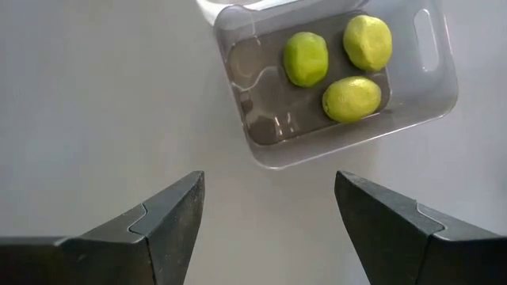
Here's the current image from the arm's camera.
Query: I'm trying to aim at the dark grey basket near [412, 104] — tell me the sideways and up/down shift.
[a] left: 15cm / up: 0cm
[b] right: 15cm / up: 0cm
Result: b
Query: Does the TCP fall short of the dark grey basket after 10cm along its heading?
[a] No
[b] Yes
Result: b
